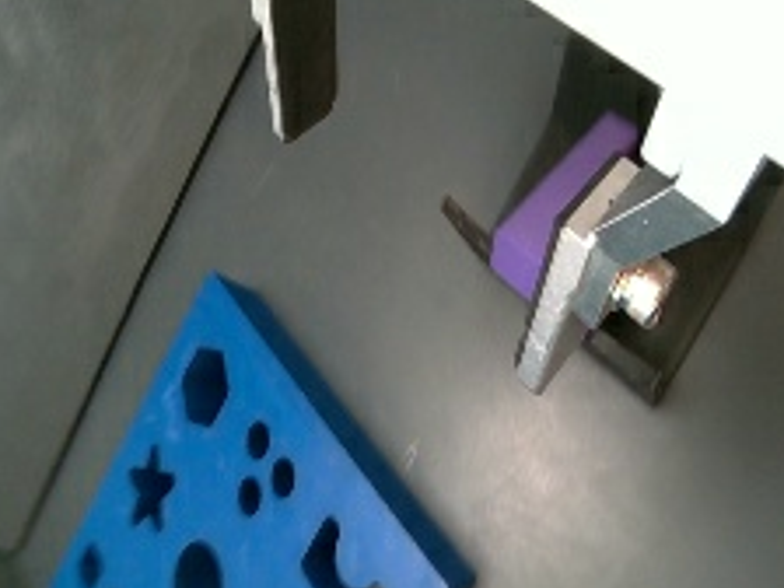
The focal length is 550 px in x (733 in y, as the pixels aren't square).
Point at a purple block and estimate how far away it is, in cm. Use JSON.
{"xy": [523, 243], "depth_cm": 25.6}
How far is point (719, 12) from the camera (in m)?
0.06
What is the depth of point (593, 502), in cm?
30.0
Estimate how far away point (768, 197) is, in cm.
26.1
